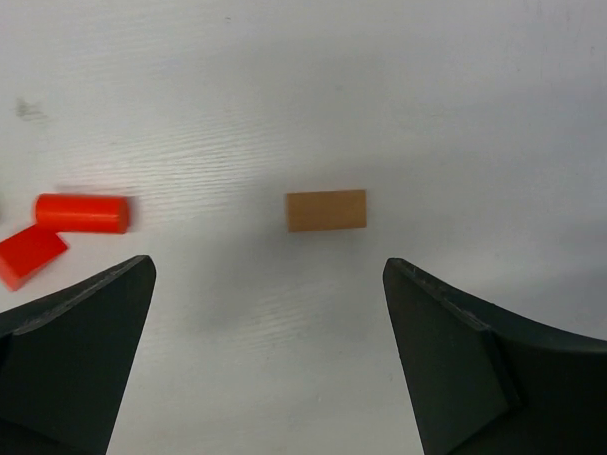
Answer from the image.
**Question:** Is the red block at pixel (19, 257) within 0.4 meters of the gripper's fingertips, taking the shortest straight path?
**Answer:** yes

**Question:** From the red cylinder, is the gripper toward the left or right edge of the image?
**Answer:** right

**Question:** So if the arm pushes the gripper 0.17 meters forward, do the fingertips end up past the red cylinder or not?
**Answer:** yes

